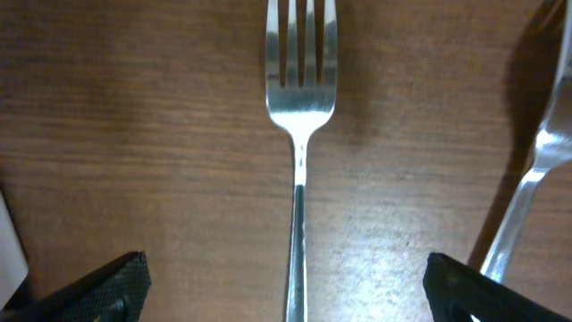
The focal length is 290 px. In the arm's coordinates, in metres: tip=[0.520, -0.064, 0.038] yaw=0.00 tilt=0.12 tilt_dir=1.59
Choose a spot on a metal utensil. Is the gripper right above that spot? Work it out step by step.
Metal utensil: at (552, 141)
Where the gripper would land: (283, 206)
Offset right in the picture ~ 0.102 m
Offset up in the picture ~ 0.036 m
Picture right, in the arm's axes = (cos(yaw), sin(yaw)) = (cos(0.00), sin(0.00)) = (1.000, 0.000)
Picture up, in the arm's axes = (-sin(yaw), cos(yaw)) = (0.000, 1.000)
Move = offset right * picture right + offset up * picture up = 0.102 * (1.000, 0.000) + 0.036 * (0.000, 1.000) = (0.102, 0.036) m
New position = tip + move = (0.520, -0.064) + (0.102, 0.036) = (0.622, -0.028) m
Length of the move = sqrt(0.102**2 + 0.036**2) = 0.108 m
Lined up (within 0.02 m)? 0.108 >= 0.02, so no
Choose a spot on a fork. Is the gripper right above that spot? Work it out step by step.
Fork: at (300, 105)
Where the gripper would land: (283, 206)
Offset right in the picture ~ 0.006 m
Offset up in the picture ~ 0.048 m
Picture right, in the arm's axes = (cos(yaw), sin(yaw)) = (cos(0.00), sin(0.00)) = (1.000, 0.000)
Picture up, in the arm's axes = (-sin(yaw), cos(yaw)) = (0.000, 1.000)
Move = offset right * picture right + offset up * picture up = 0.006 * (1.000, 0.000) + 0.048 * (0.000, 1.000) = (0.006, 0.048) m
New position = tip + move = (0.520, -0.064) + (0.006, 0.048) = (0.526, -0.016) m
Length of the move = sqrt(0.006**2 + 0.048**2) = 0.048 m
Lined up (within 0.02 m)? 0.048 >= 0.02, so no
